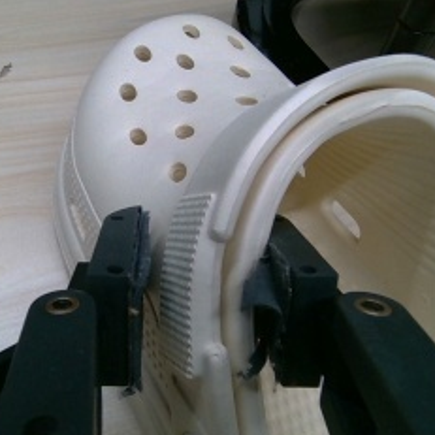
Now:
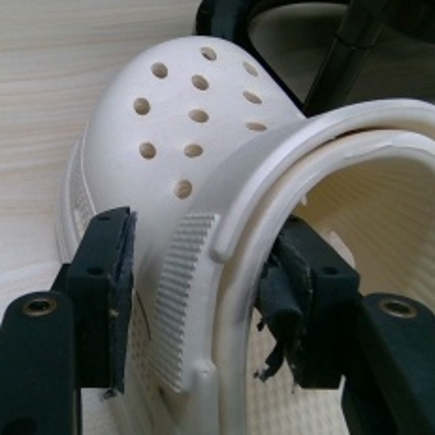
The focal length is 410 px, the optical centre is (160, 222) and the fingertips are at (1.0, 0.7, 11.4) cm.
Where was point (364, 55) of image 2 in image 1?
[431, 39]
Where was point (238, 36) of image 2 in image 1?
[276, 22]
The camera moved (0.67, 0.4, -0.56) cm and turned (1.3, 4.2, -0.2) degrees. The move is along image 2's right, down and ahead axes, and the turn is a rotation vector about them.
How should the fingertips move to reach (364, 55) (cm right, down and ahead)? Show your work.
In image 1: (431, 39)
Lens distortion: small
Without the rotation = (431, 39) rotated by (-1.3, -4.2, 0.2) degrees = (388, 59)
Parallax in x = 388 - 364 = 24 px
Pixels from centre = 388 - 160 = 228 px
Depth = (focal length × move right - pixels from centre × move ahead) / parallax = (410 × 0.67 - 228 × (-0.56)) / 24 = (274.7 - (-127.68)) / 24 = 402.38 / 24 = 16.8 cm
Right of the camera = (x - centre x) × depth / focal length = (364 - 160) × 16.8 / 410 = 8.4 cm
Down from the camera = (y - centre y) × depth / focal length = (55 - 222) × 16.8 / 410 = -6.8 cm
Offset = (right, down, depth) - fingertips = (8.4, -6.8, 16.8) - (1.0, 0.7, 11.4) = (7.4, -7.5, 5.4) cm
Between the fingers? no
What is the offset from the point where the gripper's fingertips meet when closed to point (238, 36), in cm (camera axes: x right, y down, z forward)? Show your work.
In image 1: (276, 22)
Lens distortion: small
Without the rotation = (276, 22) rotated by (-1.3, -4.2, 0.2) degrees = (244, 37)
Parallax in x = 244 - 238 = 6 px, too small to triangulate
Depth by eye ≈ 29.2 cm
Right of the camera = (x - centre x) × depth / focal length = (238 - 160) × 29.2 / 410 = 5.6 cm
Down from the camera = (y - centre y) × depth / focal length = (36 - 222) × 29.2 / 410 = -13.2 cm
Offset = (right, down, depth) - fingertips = (5.6, -13.2, 29.2) - (1.0, 0.7, 11.4) = (4.6, -13.9, 17.8) cm
Between the fingers? no
